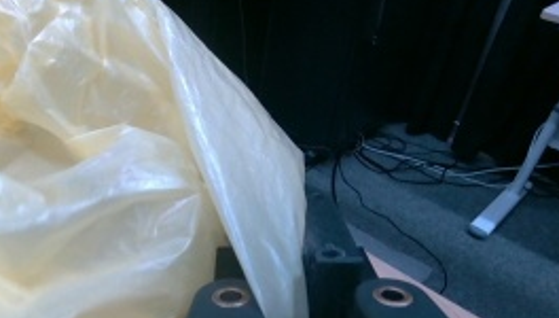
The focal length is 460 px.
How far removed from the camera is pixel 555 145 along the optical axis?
1.76 meters

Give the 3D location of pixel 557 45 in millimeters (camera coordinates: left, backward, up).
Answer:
(-1026, -1814, 416)

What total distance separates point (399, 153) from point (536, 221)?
58.1 cm

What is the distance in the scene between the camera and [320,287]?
78 millimetres

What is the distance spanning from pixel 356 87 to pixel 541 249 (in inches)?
33.41

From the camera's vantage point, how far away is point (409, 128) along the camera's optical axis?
2276 millimetres

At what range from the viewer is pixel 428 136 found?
2247 millimetres

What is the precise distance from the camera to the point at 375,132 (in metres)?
2.18

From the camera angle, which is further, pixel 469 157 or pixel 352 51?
pixel 469 157

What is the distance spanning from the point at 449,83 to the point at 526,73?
1.021 ft

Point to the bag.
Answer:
[7, 198]

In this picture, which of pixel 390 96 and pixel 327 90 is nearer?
pixel 327 90

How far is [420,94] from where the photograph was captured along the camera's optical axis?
7.199ft

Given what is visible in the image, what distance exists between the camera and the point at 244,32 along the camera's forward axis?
154.7cm

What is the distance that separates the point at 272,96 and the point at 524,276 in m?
1.03

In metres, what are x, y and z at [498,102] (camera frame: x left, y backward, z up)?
(-0.893, -1.979, 0.227)

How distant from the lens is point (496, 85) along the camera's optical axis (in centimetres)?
194.0
